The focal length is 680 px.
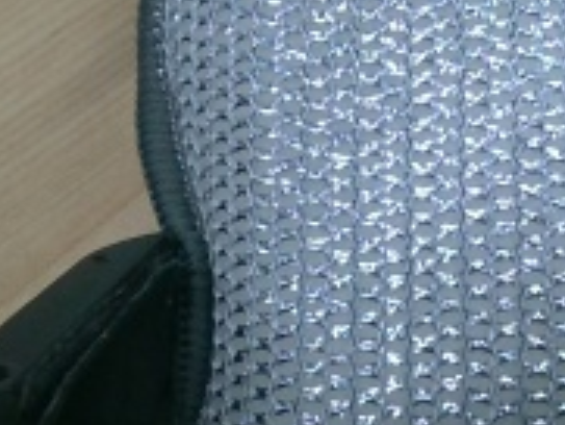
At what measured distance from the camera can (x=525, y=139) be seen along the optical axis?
7.8 centimetres

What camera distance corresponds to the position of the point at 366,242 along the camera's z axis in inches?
3.14

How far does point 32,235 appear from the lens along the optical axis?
0.536 ft

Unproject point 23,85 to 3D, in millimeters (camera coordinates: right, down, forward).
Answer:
(-60, -30, 173)

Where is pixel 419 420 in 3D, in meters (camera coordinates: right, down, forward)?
(0.016, 0.024, 0.075)

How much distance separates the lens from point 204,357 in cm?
8.6

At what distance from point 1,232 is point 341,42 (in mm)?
110

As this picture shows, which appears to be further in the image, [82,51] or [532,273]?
[82,51]

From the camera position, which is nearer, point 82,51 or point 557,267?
point 557,267

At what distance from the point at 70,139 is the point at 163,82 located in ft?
0.27

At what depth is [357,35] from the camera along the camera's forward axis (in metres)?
0.08

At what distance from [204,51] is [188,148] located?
0.041 ft

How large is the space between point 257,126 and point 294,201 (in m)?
0.01

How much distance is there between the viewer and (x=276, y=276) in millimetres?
83

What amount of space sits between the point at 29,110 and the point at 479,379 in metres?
0.13

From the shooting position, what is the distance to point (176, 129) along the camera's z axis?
9.0cm

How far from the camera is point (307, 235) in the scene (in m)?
0.08

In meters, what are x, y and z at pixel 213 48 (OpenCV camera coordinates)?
(-0.008, -0.021, 0.089)

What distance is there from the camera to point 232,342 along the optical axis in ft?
0.28

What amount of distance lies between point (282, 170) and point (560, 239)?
0.113 ft
